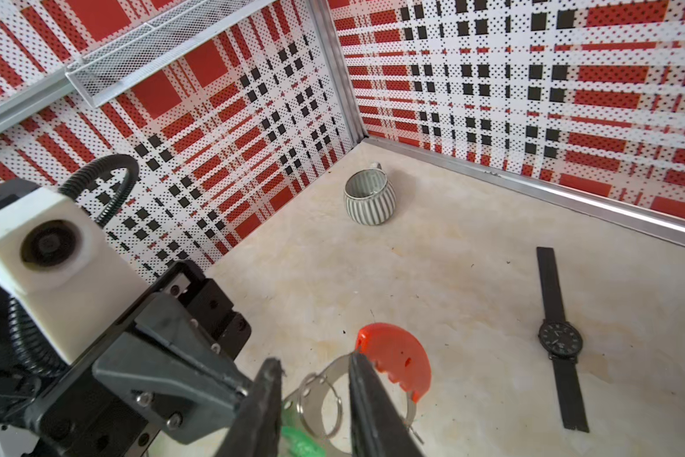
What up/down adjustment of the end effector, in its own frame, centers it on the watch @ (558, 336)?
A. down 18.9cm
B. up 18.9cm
A
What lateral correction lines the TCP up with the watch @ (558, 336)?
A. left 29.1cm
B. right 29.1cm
B
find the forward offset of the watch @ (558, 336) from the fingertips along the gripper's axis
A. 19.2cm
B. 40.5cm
A
